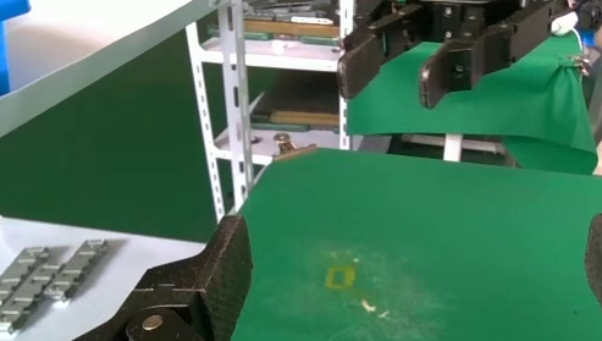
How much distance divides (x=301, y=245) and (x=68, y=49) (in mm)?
309

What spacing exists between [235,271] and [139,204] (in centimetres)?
196.4

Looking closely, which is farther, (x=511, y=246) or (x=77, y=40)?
(x=511, y=246)

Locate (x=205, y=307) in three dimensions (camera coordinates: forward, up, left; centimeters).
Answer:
(12.3, -3.1, 2.1)

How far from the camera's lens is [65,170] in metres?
2.225

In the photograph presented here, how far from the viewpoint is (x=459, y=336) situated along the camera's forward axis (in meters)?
0.497

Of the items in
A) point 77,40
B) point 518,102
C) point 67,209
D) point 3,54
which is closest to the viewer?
point 3,54

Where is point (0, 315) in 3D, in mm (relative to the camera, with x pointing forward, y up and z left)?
(662, -170, 344)

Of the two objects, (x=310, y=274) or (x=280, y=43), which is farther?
(x=280, y=43)

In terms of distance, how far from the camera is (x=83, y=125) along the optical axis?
2.525m

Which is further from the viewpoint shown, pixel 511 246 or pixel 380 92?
pixel 380 92

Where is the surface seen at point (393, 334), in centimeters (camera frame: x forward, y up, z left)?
(50.4, -16.0, -9.1)

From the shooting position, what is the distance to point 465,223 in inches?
25.23

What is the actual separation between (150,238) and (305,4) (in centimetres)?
106.7

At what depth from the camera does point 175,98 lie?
8.939 ft

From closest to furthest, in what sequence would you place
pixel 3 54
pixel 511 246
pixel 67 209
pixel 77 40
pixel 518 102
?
pixel 3 54 < pixel 77 40 < pixel 511 246 < pixel 518 102 < pixel 67 209

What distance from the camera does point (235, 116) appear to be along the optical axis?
0.688m

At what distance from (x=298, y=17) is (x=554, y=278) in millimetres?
1176

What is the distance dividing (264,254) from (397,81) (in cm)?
77.3

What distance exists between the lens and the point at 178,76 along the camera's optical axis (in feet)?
9.659

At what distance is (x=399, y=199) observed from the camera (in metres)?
0.684

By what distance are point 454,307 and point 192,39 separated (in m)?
1.179

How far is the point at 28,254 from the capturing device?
0.755 m
